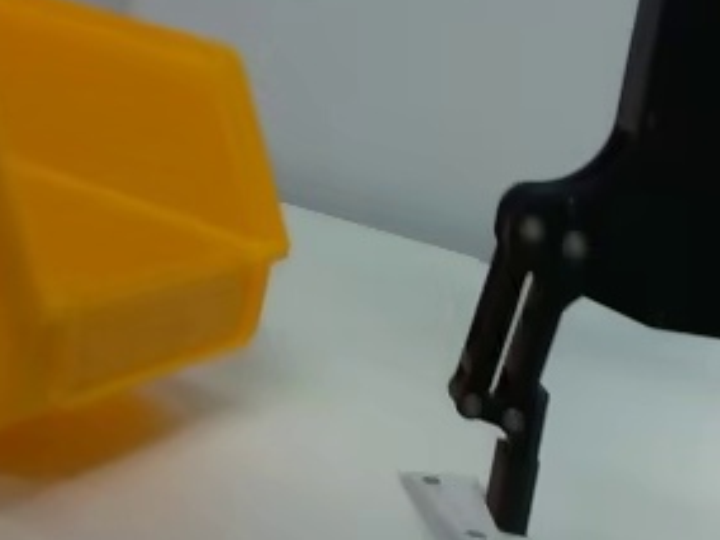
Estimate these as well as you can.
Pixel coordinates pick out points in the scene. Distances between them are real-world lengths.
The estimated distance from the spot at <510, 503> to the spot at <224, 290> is 17.2 centimeters.
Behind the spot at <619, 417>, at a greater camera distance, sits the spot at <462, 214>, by 25.2 centimeters.
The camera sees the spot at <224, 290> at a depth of 49.5 centimeters.
